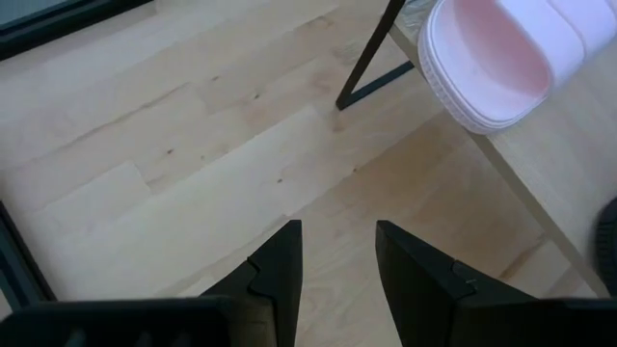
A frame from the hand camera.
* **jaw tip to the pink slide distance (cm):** 17.4
